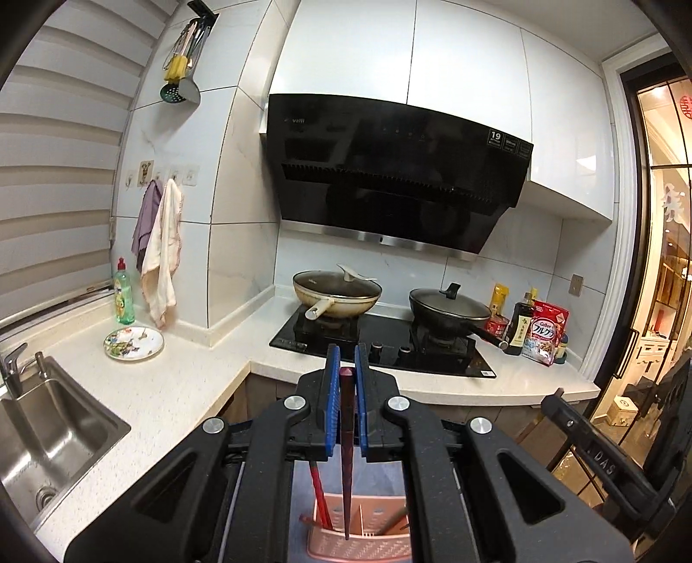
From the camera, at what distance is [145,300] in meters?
0.651

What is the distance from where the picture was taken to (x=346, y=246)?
1197mm

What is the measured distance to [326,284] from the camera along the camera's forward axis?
2.911 feet

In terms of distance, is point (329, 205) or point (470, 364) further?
point (329, 205)

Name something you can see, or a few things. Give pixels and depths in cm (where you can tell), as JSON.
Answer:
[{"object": "dark red chopstick", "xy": [346, 454]}, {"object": "black hob", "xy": [389, 346], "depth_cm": 90.4}, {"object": "pink perforated utensil holder", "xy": [359, 550]}, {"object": "soap bottle", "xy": [123, 294], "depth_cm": 64.8}, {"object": "plate", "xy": [134, 343], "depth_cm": 57.7}, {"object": "white counter", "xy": [164, 389], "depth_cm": 46.7}]

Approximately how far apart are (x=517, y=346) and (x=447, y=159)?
2.592 feet

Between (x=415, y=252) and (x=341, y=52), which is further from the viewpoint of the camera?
(x=415, y=252)

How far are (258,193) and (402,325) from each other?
793mm

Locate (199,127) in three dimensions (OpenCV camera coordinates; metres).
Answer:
(-0.415, -0.432, 0.572)

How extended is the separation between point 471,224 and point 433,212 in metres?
0.171

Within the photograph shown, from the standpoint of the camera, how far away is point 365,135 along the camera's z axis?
74.0 cm

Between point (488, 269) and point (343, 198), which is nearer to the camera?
point (343, 198)

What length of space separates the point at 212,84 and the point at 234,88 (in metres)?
0.088

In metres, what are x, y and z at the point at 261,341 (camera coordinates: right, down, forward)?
(-0.271, 0.191, 0.802)

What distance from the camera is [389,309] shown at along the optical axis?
3.991 feet

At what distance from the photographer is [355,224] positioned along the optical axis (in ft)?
3.573

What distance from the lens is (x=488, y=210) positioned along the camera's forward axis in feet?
2.971

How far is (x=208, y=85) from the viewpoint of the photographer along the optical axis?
0.541 m
